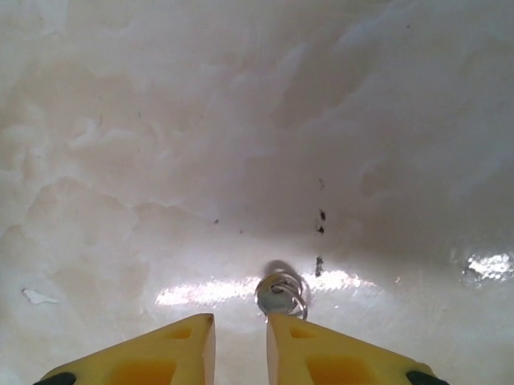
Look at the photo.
Determine how far the end effector tips are from the tiny silvery key @ <279, 293>.
Answer:
About 1 inch
